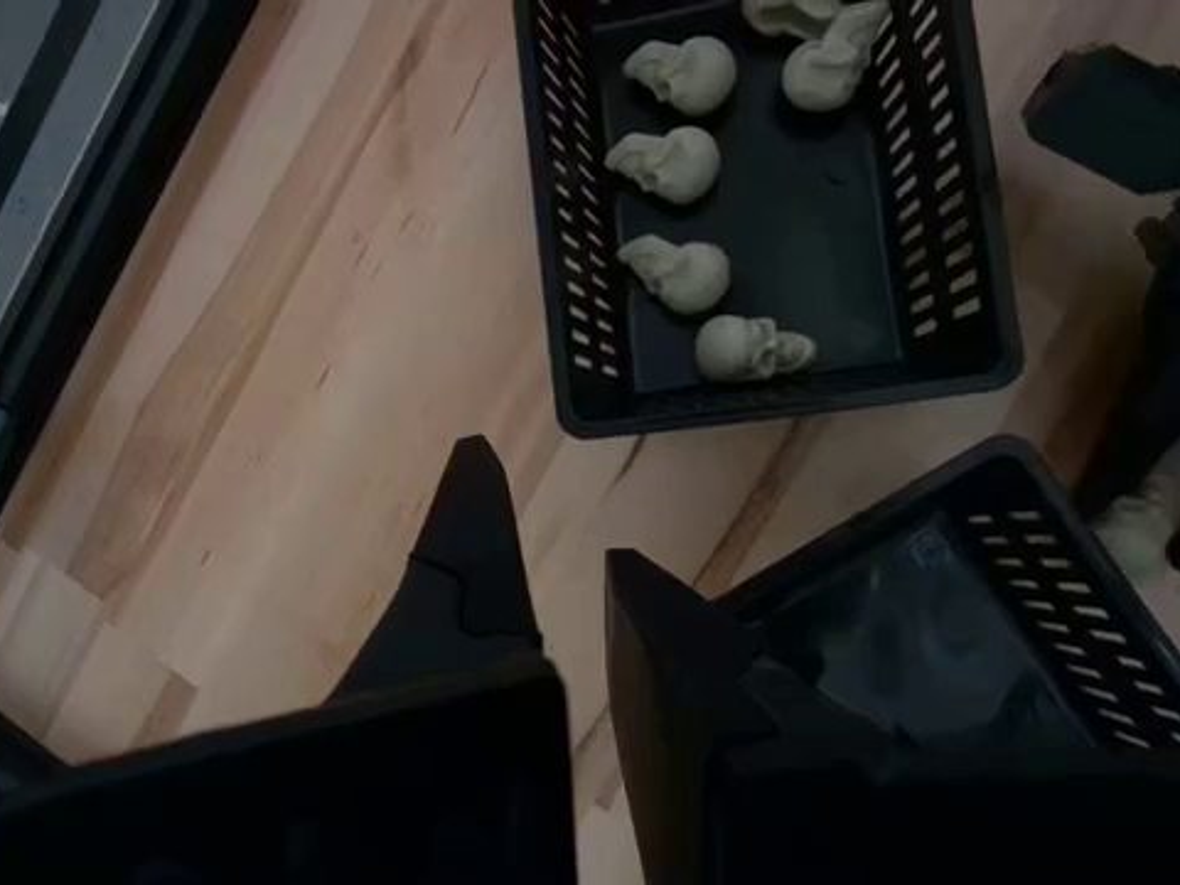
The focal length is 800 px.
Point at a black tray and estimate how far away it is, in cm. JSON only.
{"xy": [846, 210], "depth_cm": 24.7}
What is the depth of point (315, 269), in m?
0.28
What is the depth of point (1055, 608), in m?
0.21
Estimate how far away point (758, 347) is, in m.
0.23
